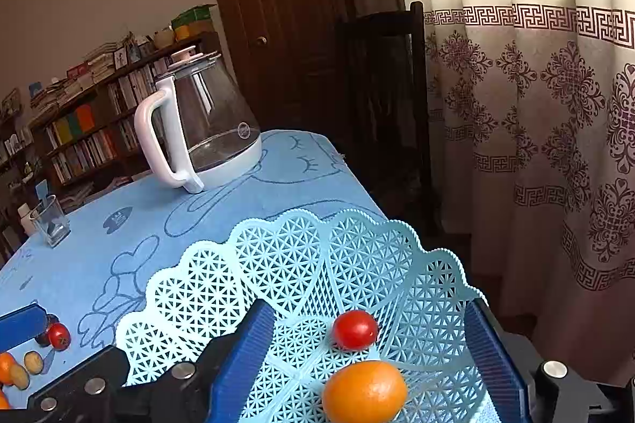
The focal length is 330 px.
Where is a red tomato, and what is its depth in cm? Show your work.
Position in the image: (356, 329)
Endpoints: (332, 330), (377, 330)
Apparent size = 377 - 332 = 45 px
Physical size ~ 2.8 cm
Depth = focal length * physical size / apparent size = 330 * 2.8 / 45 = 20.5 cm
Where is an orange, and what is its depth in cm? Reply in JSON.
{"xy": [365, 394], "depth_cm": 14.3}
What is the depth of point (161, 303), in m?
0.191
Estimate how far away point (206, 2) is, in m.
1.488
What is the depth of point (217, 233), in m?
0.337
